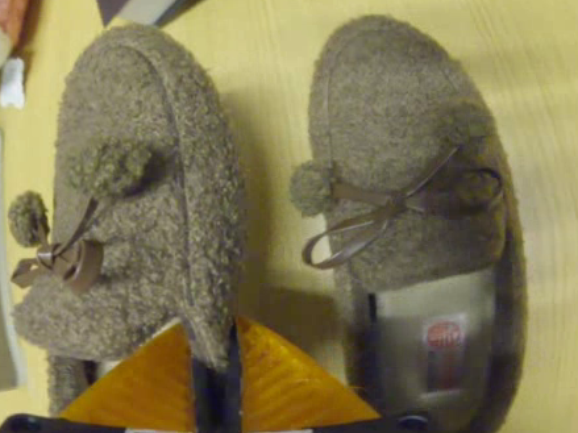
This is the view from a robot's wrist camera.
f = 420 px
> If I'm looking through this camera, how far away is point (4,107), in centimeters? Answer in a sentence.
Point (4,107) sits 31.4 cm from the camera.
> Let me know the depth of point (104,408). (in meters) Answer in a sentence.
The z-distance from the camera to point (104,408) is 0.089 m.
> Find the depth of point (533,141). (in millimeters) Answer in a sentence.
The camera sees point (533,141) at a depth of 201 mm.
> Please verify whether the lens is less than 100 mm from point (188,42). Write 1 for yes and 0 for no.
0
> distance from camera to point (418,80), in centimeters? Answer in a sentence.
The range from the camera to point (418,80) is 15.6 cm.
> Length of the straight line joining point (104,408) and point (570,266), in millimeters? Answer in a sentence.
A string stretched from point (104,408) to point (570,266) would measure 223 mm.
